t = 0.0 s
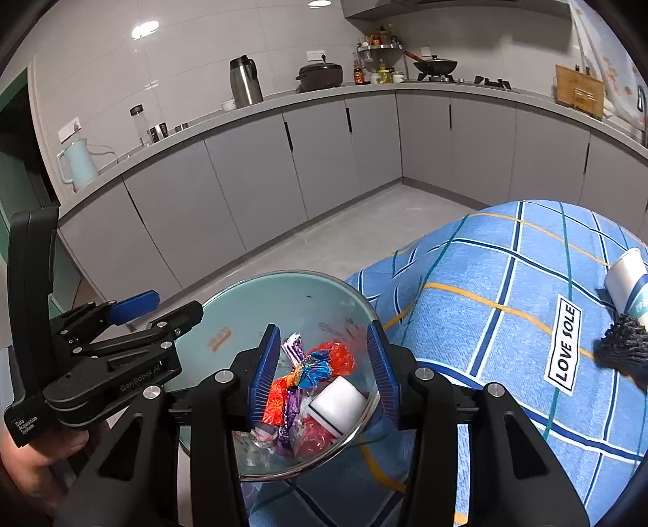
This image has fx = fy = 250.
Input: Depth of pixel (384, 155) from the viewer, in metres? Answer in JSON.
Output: {"estimate_m": 1.513}
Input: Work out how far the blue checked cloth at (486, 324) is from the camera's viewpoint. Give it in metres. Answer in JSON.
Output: {"estimate_m": 0.160}
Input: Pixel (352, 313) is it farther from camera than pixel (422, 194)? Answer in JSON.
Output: {"estimate": false}
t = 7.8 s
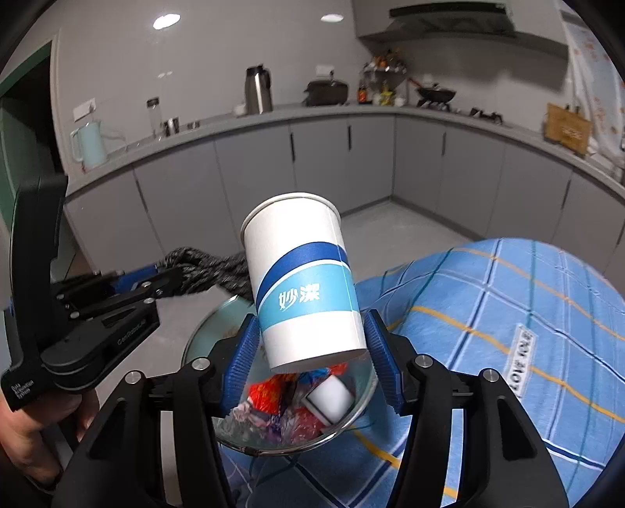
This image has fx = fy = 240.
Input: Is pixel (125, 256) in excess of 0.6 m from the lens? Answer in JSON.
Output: {"estimate": true}
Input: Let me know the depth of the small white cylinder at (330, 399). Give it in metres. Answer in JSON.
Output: {"estimate_m": 0.270}
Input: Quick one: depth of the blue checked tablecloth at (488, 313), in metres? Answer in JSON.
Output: {"estimate_m": 0.222}
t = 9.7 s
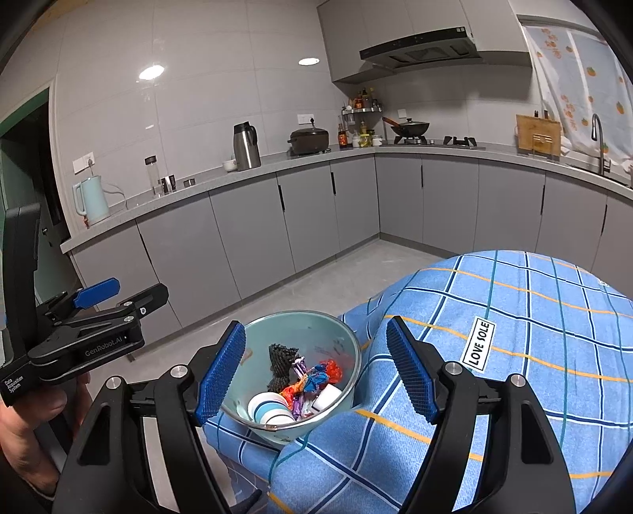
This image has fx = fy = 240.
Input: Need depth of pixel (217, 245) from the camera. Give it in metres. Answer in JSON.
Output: {"estimate_m": 1.198}
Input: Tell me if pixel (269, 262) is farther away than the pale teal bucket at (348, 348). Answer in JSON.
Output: {"estimate": true}
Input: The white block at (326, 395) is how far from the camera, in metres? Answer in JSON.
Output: {"estimate_m": 0.343}
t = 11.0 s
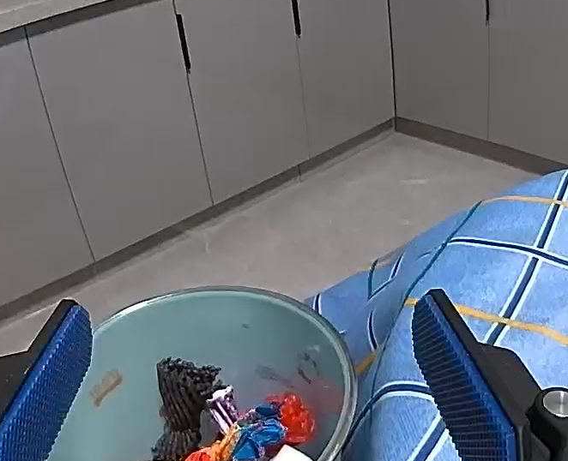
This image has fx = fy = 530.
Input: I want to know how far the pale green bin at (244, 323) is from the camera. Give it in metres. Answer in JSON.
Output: {"estimate_m": 0.431}
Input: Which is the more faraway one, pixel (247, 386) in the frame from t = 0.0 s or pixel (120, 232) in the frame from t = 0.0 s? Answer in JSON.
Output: {"estimate": "pixel (120, 232) in the frame from t = 0.0 s"}
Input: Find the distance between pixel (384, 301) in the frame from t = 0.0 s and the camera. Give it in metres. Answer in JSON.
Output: {"estimate_m": 0.335}
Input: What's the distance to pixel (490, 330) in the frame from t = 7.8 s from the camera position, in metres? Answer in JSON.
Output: {"estimate_m": 0.202}
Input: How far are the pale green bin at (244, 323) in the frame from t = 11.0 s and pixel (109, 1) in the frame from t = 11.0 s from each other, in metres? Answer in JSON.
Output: {"estimate_m": 0.996}
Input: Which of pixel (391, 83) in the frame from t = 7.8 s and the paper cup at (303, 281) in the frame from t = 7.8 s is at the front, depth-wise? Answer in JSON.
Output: {"estimate": "paper cup at (303, 281) in the frame from t = 7.8 s"}
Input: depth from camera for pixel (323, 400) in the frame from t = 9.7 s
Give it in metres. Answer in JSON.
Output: {"estimate_m": 0.335}
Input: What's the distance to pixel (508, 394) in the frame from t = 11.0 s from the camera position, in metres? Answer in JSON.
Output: {"estimate_m": 0.088}
